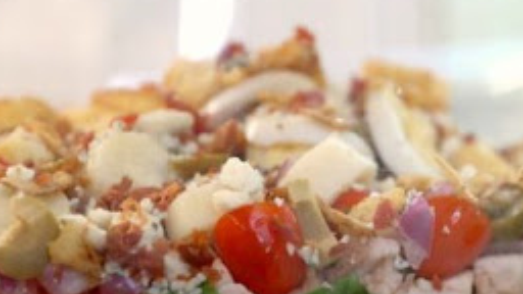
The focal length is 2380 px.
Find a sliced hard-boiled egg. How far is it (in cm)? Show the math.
Position in the image: (256, 92)
Opposite edges: (203, 111), (307, 76)
Apparent span = sqrt((307 - 203)**2 + (111 - 76)**2) = 110 px
Physical span ~ 3.3 cm
Distance = focal length * physical span / apparent span = 2380 * 3.3 / 110 = 71.4 cm
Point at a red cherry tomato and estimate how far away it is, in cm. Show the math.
Position in the image: (262, 248)
Opposite edges: (235, 209), (291, 290)
Apparent span = sqrt((291 - 235)**2 + (290 - 209)**2) = 98 px
Physical span ~ 2.7 cm
Distance = focal length * physical span / apparent span = 2380 * 2.7 / 98 = 65.6 cm
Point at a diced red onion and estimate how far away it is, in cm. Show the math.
Position in the image: (417, 229)
Opposite edges: (415, 266), (419, 197)
Apparent span = sqrt((419 - 415)**2 + (266 - 197)**2) = 69 px
Physical span ~ 1.9 cm
Distance = focal length * physical span / apparent span = 2380 * 1.9 / 69 = 65.5 cm
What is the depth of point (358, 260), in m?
0.65
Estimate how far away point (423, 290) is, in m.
0.66
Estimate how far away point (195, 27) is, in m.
0.72
